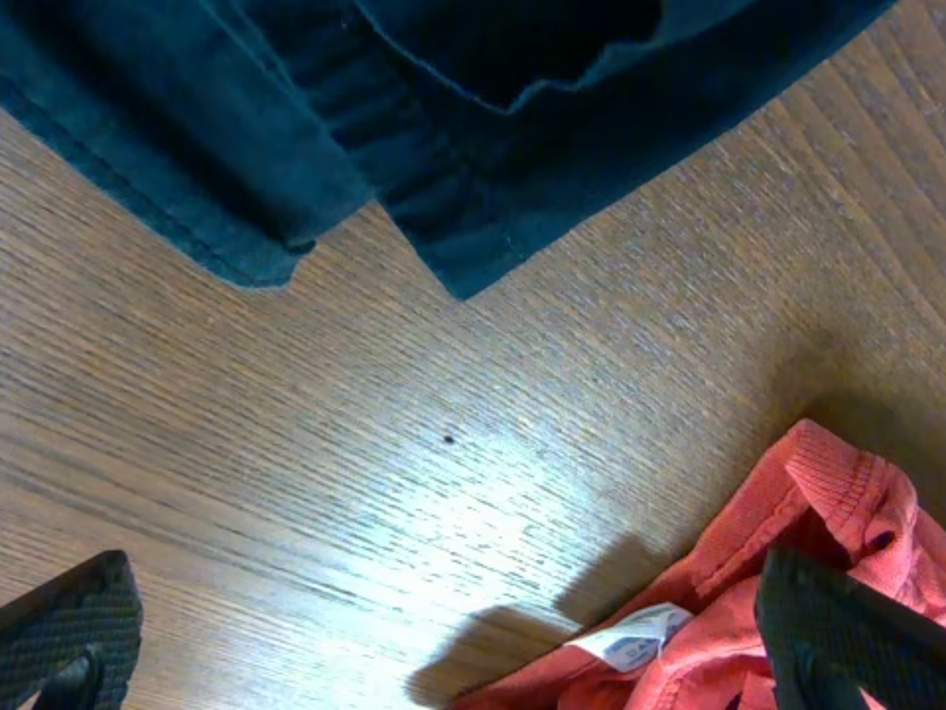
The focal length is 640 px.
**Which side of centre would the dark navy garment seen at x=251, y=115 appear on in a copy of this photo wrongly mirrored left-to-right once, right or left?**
right

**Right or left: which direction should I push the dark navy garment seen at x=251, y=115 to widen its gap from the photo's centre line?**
left

